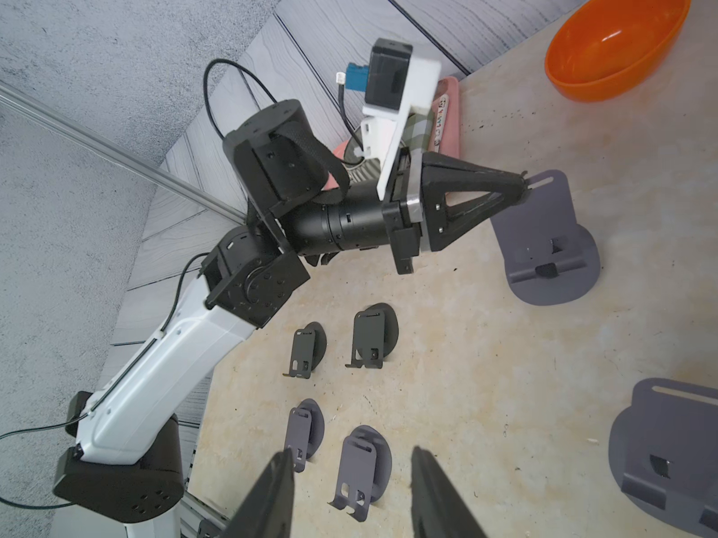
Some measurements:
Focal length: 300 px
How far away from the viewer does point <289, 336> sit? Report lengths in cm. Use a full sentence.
The estimated depth of point <289, 336> from the camera is 59.3 cm.
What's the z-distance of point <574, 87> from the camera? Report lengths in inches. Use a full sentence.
The depth of point <574, 87> is 12.7 in.
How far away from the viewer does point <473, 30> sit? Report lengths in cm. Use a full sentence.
Point <473, 30> appears at a camera distance of 46.8 cm.
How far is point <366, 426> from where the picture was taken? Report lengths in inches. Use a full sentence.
The depth of point <366, 426> is 16.3 in.
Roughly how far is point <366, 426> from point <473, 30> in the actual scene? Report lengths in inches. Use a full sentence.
The vector from point <366, 426> to point <473, 30> has a length of 22.0 in.
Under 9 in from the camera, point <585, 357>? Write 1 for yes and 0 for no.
0
